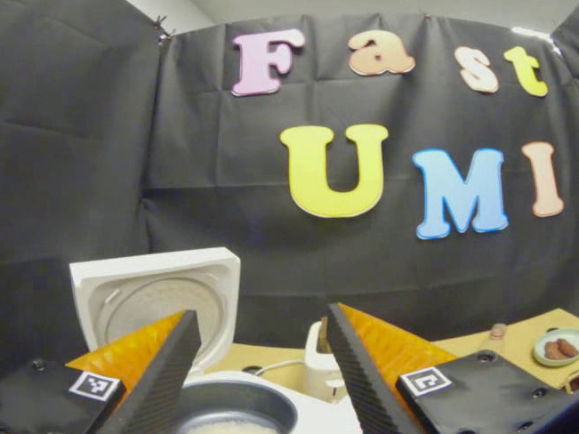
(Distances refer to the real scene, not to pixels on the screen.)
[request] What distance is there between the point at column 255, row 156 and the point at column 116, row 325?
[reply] It comes to 73.8 cm.
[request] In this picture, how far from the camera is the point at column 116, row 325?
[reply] Around 27.5 cm.
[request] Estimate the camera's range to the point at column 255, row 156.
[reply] The depth is 90.1 cm.
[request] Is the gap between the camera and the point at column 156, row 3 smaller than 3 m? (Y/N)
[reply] Y.
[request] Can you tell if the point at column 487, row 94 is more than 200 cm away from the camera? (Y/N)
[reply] N.
